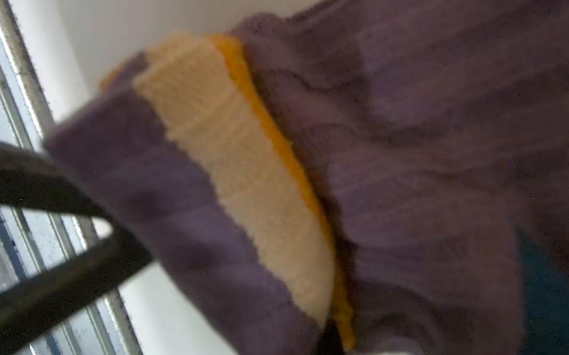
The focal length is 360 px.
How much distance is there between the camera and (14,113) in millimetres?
143

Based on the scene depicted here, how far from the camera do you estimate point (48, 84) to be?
0.421ft

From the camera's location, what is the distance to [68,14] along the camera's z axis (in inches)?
4.31

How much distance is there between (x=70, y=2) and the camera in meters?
0.107

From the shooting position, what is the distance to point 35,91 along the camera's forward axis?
133 millimetres

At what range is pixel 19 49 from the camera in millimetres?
128

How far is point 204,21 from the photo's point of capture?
0.289 ft

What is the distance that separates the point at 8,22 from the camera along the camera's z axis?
0.408 feet
